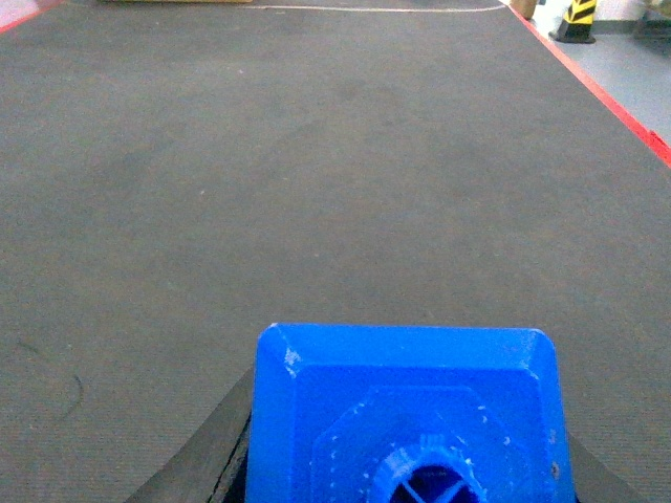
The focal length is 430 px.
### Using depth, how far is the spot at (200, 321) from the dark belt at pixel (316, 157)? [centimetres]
About 30.6 cm.

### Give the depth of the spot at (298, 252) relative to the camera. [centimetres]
About 44.3 cm.

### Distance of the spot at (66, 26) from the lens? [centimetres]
About 106.2 cm.

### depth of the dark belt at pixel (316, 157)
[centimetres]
About 59.0 cm.

